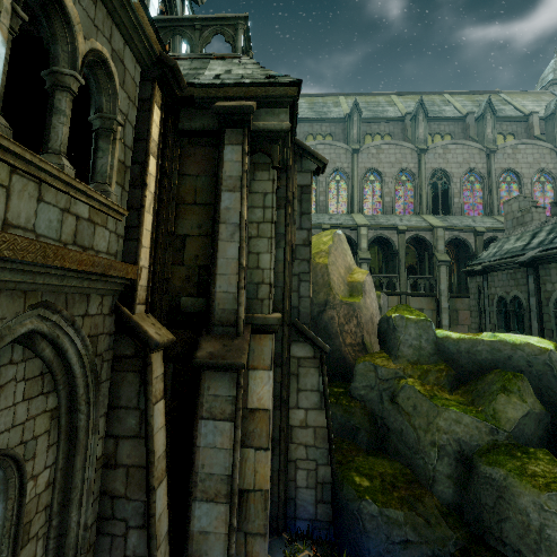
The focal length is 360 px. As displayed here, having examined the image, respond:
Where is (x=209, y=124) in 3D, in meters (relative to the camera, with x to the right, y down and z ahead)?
(-1.30, -2.88, 6.43)

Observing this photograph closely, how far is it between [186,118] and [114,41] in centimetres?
214

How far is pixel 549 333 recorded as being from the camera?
15.2 meters

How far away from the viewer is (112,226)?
4.67 metres

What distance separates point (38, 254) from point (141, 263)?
234 cm

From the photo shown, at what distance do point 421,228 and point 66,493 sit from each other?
3054 centimetres

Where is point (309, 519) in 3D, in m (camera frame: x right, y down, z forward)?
(0.56, 4.79, 7.82)

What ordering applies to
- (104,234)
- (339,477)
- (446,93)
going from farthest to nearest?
1. (446,93)
2. (339,477)
3. (104,234)

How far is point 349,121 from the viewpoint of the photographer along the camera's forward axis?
33928 mm

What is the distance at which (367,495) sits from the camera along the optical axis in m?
7.09

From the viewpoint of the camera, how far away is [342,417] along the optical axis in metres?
9.45

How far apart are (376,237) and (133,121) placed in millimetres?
27597

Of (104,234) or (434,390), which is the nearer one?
(104,234)

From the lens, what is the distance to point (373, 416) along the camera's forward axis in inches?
365

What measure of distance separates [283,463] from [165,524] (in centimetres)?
299

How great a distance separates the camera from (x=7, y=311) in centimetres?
290

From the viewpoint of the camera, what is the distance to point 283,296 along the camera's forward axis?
26.1 feet

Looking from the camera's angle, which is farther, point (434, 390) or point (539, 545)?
point (434, 390)

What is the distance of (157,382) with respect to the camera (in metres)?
5.23

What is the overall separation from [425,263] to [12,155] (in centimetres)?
3350

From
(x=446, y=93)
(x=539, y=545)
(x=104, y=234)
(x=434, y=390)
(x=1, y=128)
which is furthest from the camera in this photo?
(x=446, y=93)

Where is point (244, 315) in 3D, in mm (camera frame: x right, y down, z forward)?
(-602, 609, 6207)

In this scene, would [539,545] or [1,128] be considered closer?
[1,128]
